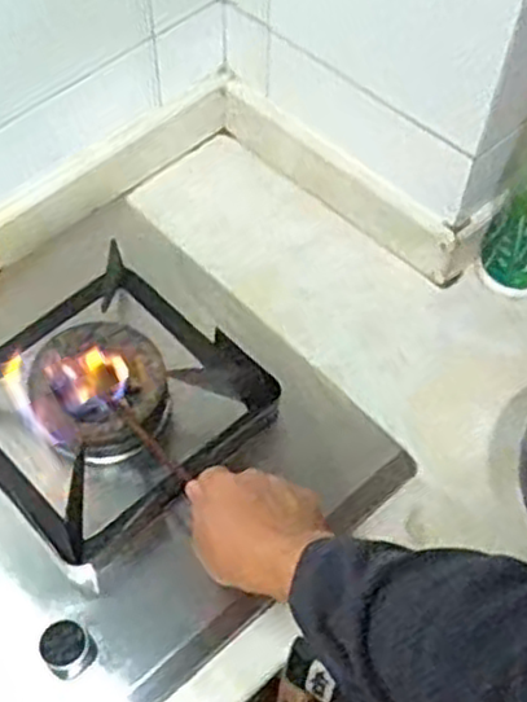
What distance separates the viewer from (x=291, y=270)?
913 mm

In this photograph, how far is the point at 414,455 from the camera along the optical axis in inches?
32.47

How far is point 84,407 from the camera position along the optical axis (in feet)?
2.559

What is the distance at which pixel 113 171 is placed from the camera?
3.166 feet

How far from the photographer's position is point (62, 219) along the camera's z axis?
949 mm

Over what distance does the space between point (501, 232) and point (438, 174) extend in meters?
0.081

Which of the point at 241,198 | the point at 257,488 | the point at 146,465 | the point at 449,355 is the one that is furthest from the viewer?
the point at 241,198

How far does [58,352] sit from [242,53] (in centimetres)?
38.3

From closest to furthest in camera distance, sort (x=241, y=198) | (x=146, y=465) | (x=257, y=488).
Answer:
(x=257, y=488) → (x=146, y=465) → (x=241, y=198)

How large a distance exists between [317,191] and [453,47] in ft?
0.805

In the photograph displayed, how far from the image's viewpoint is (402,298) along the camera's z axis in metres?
0.906

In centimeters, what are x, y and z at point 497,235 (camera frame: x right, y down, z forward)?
(22.0, -10.8, 86.3)

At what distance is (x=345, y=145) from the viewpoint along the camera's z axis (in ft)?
3.019

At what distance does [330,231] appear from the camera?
94.6 cm

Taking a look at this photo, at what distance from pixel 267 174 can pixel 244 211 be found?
2.48 inches

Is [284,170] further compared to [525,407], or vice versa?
[284,170]

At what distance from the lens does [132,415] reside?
31.27 inches

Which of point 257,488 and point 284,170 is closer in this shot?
point 257,488

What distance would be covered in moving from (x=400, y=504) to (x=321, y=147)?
1.248ft

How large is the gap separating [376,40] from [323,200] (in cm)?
19.3

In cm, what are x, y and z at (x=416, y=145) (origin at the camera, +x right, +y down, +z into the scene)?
(14.2, -19.0, 85.6)

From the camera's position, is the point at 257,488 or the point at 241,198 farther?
the point at 241,198

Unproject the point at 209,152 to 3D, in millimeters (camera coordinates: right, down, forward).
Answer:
(-59, -213, 980)
